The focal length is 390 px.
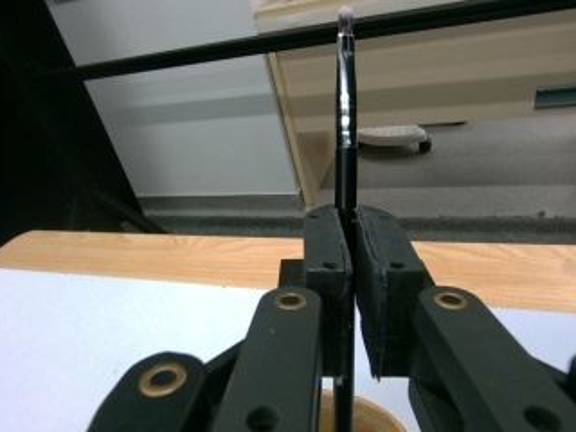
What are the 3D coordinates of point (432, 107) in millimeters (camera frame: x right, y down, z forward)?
(463, -348, 1218)

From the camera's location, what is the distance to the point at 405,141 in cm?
171.6

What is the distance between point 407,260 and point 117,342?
315 mm

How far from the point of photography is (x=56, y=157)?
137.4 centimetres

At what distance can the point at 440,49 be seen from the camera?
3.625 ft

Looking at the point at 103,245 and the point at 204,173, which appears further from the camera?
the point at 204,173

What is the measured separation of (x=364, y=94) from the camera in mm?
1265

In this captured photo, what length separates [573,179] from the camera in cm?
134.0

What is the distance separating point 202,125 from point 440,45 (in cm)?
86.5

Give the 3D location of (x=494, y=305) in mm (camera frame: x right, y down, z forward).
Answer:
(161, 69, 293)

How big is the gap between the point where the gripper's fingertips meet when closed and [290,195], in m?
1.45

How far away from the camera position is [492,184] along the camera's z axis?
142.2 cm

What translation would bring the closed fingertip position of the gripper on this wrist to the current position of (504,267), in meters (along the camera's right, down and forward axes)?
(0.170, 0.035, 0.211)

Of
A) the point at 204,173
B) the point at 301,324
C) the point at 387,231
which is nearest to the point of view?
the point at 301,324

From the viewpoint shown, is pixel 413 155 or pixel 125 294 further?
pixel 413 155

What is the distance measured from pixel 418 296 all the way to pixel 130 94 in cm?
161.8

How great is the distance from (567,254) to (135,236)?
18.52 inches

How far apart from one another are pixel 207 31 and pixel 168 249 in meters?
1.05

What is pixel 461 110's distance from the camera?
47.02 inches

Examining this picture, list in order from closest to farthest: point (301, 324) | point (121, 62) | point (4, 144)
point (301, 324) → point (121, 62) → point (4, 144)

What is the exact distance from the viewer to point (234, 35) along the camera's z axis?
49.90 inches

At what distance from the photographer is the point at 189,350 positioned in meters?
0.30

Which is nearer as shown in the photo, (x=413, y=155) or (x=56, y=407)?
(x=56, y=407)

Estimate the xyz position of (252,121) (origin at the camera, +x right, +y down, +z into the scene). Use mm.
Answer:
(-124, -341, 1419)

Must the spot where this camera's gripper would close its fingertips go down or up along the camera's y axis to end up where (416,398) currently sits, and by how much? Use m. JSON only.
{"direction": "down", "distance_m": 0.028}

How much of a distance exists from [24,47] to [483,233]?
1.52 m

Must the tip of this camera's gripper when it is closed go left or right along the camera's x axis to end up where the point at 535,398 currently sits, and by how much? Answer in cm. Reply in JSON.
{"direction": "right", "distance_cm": 1.6}
